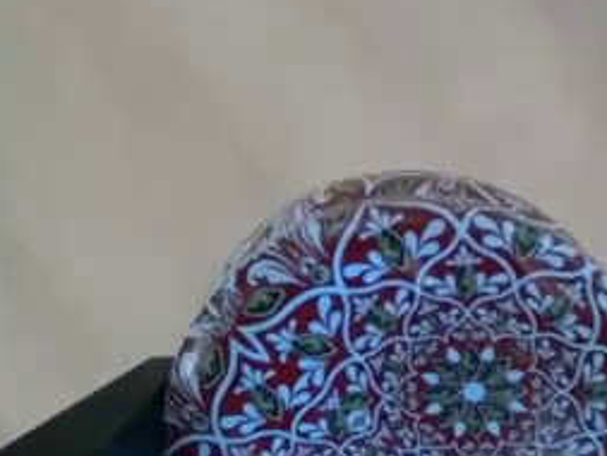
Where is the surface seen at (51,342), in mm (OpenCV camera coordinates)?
(-92, 42, 289)

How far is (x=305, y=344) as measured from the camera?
0.284 ft

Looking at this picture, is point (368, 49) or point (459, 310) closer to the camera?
point (459, 310)

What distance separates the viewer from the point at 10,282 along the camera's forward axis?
0.291 m

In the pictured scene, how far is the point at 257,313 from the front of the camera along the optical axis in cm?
8.7

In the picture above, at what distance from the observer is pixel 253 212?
277 mm

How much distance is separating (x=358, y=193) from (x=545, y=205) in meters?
0.191

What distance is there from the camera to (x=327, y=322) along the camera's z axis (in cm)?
8.6

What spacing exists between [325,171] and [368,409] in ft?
0.626

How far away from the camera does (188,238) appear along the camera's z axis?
11.06 inches

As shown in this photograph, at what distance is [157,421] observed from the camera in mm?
89

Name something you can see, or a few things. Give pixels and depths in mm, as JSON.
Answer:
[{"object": "red patterned bowl", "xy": [416, 411], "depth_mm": 86}]

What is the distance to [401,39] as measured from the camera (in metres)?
0.270

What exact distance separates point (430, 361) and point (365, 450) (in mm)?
13

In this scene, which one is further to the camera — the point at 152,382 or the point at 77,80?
the point at 77,80

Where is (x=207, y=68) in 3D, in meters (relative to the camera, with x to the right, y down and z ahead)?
(-0.033, -0.056, 0.280)

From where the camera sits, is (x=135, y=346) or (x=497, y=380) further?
(x=135, y=346)

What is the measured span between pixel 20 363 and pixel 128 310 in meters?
0.047
